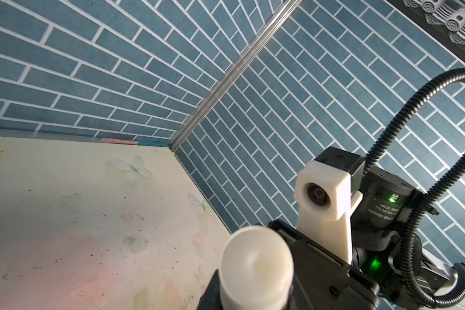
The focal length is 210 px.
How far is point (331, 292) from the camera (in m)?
0.15
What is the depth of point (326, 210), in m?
0.15
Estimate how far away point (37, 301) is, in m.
0.27
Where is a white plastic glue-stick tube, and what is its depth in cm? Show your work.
Pixel: (256, 276)
Edges: (218, 275), (293, 275)
Span in pixels = 293 − 218 = 75 px
True span ≈ 2.4 cm
Distance from the camera = focal length × true span / span in pixels = 210 × 2.4 / 75 = 6.7 cm
